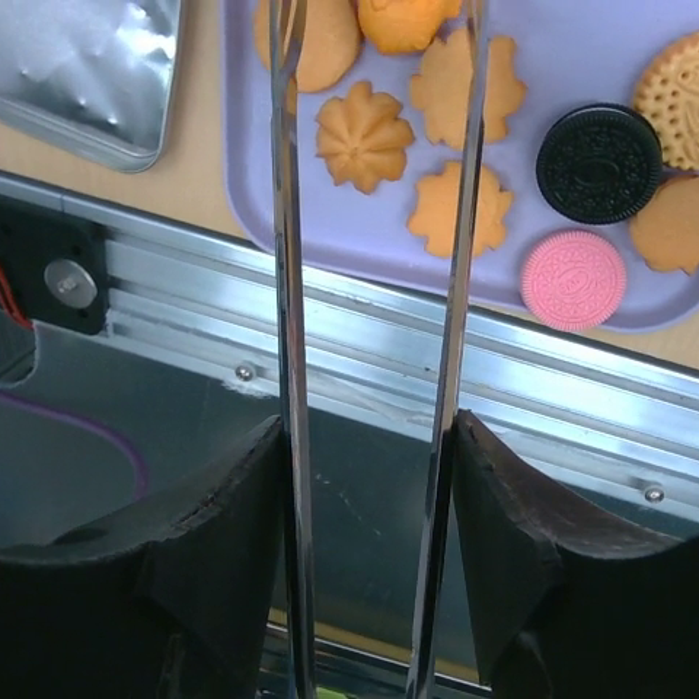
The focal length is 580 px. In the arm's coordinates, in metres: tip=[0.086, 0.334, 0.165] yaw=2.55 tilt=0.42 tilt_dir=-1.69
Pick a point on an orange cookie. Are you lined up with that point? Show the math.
Orange cookie: at (433, 222)
Going straight down, the gripper lands at: (440, 255)
Gap right in the picture ≈ -0.002 m
Gap up in the picture ≈ 0.019 m
Picture right, in the arm's axes = (cos(yaw), sin(yaw)) = (cos(2.55), sin(2.55)) = (-0.830, 0.558)
Picture up, in the arm's axes = (-sin(yaw), cos(yaw)) = (-0.558, -0.830)
Move = gap right × picture right + gap up × picture up = -0.002 × (-0.830, 0.558) + 0.019 × (-0.558, -0.830) = (-0.009, -0.017) m
Goal = tip + move = (0.086, 0.334) + (-0.009, -0.017) = (0.077, 0.317) m
Distance to move = √((-0.009)² + (-0.017)²) = 0.019 m
Lined up (within 0.02 m)? 0.019 < 0.02, so yes
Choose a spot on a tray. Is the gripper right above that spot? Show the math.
Tray: at (584, 50)
Going straight down, the gripper lands at: (440, 255)
Gap right in the picture ≈ 0.052 m
Gap up in the picture ≈ 0.084 m
Picture right, in the arm's axes = (cos(yaw), sin(yaw)) = (cos(2.55), sin(2.55)) = (-0.830, 0.558)
Picture up, in the arm's axes = (-sin(yaw), cos(yaw)) = (-0.558, -0.830)
Move = gap right × picture right + gap up × picture up = 0.052 × (-0.830, 0.558) + 0.084 × (-0.558, -0.830) = (-0.090, -0.041) m
Goal = tip + move = (0.086, 0.334) + (-0.090, -0.041) = (-0.004, 0.293) m
Distance to move = √((-0.090)² + (-0.041)²) = 0.099 m
Lined up (within 0.02 m)? 0.099 ≥ 0.02, so no
